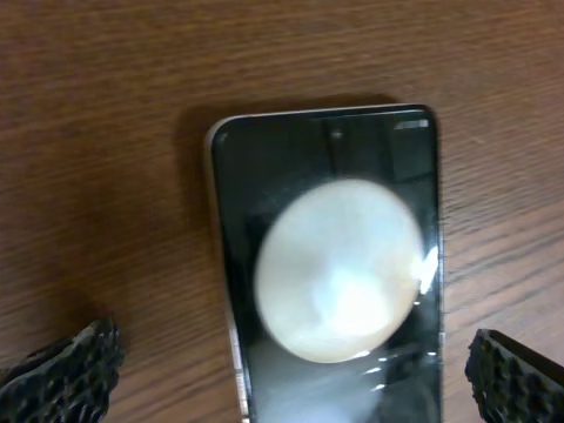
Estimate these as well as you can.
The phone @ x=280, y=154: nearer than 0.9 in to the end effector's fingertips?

No

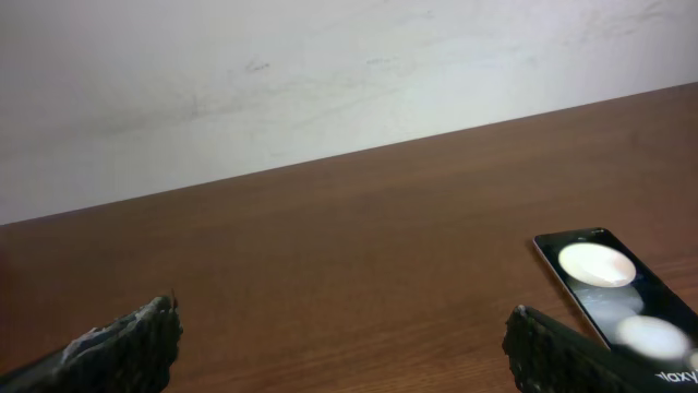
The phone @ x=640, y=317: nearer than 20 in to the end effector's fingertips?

Yes

